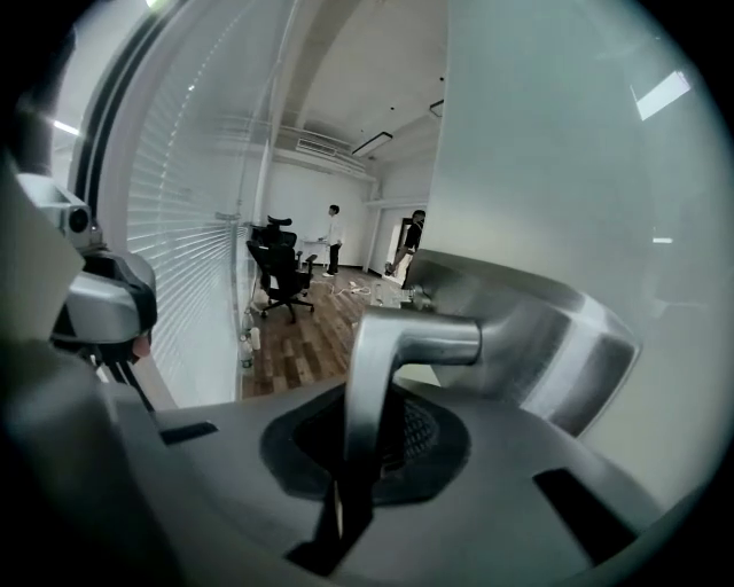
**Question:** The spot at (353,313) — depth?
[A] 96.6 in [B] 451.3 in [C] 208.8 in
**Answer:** A

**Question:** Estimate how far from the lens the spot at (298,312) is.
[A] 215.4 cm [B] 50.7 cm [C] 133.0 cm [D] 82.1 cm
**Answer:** A

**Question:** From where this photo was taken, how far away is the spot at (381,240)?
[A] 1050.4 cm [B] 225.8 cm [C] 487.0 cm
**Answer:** C

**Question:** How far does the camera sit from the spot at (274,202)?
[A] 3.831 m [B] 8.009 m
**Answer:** A

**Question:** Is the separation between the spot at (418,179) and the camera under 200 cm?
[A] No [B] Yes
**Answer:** A

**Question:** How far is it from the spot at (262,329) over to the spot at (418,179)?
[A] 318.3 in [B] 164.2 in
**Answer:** B

